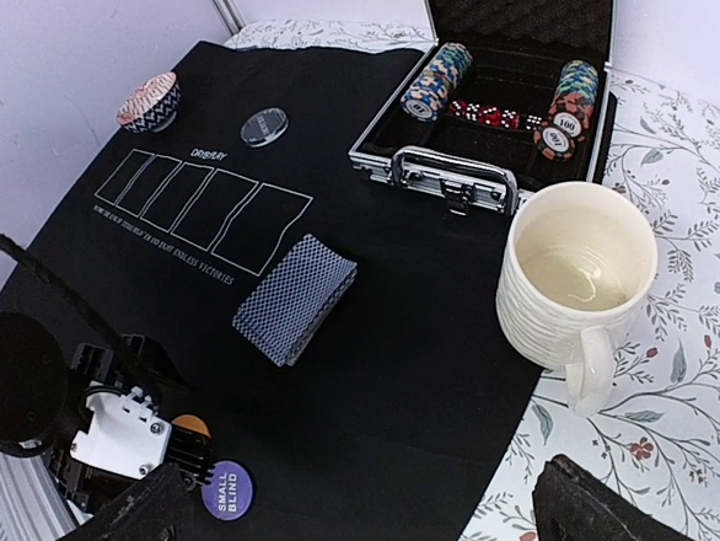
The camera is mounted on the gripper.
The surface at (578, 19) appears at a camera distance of 12.7 inches.
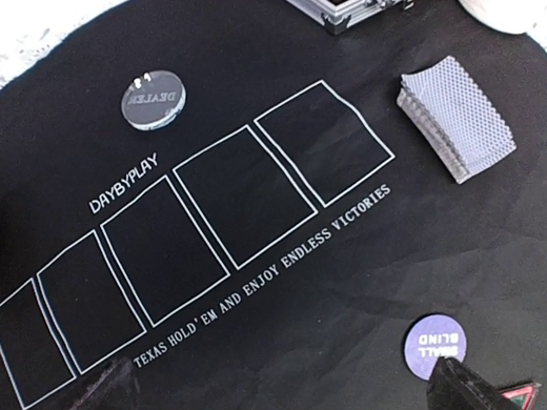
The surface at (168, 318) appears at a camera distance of 9.5 inches.
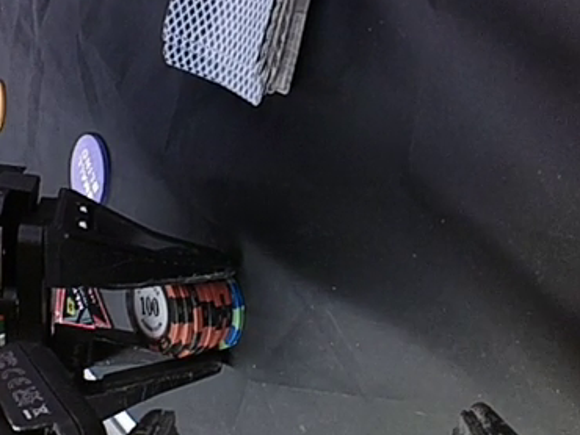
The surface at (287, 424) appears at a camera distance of 8.0 inches.
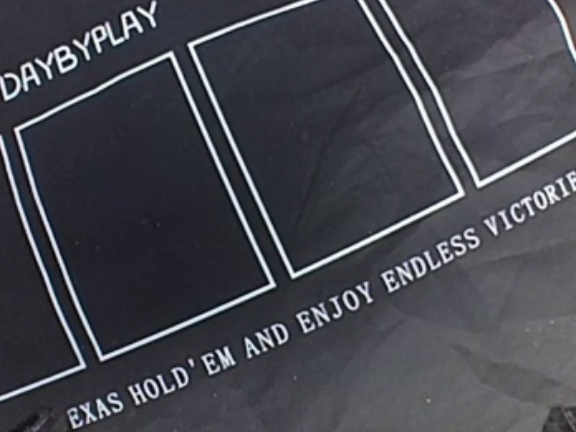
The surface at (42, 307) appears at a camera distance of 7.7 inches.
